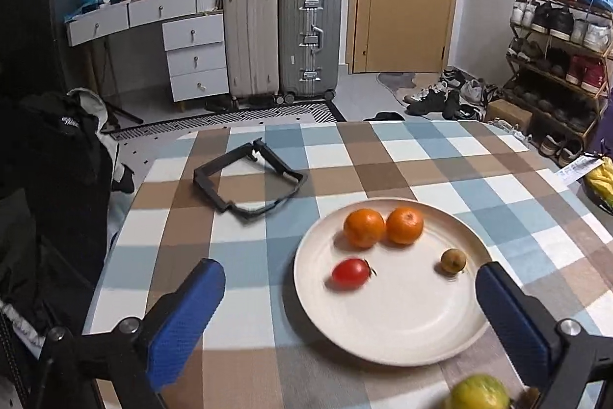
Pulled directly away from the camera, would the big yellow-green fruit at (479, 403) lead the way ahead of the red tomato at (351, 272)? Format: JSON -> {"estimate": "no"}
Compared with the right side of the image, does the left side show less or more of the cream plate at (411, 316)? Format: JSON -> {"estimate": "less"}
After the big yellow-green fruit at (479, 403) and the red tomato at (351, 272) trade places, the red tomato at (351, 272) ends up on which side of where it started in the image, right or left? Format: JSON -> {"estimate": "right"}
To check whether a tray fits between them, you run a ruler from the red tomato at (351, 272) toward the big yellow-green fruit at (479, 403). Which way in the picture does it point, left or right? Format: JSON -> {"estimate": "right"}
